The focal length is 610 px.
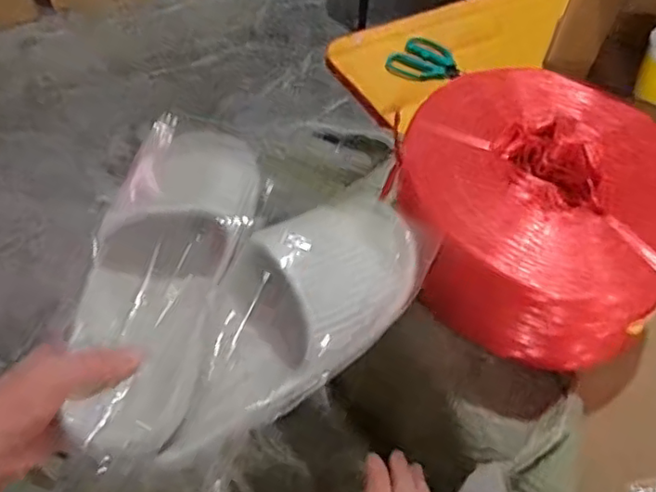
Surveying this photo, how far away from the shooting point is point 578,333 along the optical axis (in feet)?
1.759

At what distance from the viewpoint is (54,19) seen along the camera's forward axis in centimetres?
208.2

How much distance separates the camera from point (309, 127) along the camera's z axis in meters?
0.796

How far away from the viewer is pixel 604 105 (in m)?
0.570

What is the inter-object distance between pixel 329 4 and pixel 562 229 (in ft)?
6.591

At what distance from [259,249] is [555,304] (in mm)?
275

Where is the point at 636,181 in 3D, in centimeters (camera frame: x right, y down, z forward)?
(27.3, -5.7, 52.3)

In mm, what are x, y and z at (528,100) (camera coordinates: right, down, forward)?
(196, -142, 581)

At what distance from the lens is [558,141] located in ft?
1.853

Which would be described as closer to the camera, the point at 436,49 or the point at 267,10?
the point at 436,49

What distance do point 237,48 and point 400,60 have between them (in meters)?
1.552

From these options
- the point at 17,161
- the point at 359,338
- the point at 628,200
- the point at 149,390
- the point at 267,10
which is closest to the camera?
the point at 149,390

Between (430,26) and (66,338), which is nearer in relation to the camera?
(66,338)

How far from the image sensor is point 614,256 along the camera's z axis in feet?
1.648

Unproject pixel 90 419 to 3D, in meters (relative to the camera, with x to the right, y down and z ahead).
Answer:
(-0.153, 0.111, 0.402)

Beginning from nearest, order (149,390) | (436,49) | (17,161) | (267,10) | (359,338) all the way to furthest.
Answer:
(149,390) → (359,338) → (436,49) → (17,161) → (267,10)

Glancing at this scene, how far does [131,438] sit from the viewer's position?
40.1 cm

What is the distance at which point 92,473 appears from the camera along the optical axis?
395mm

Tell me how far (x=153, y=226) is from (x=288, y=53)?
1.932 m

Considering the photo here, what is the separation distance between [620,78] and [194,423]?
2.497 feet

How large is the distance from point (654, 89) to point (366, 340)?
0.558 m

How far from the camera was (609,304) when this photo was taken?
0.511 meters

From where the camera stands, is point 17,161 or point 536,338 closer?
point 536,338
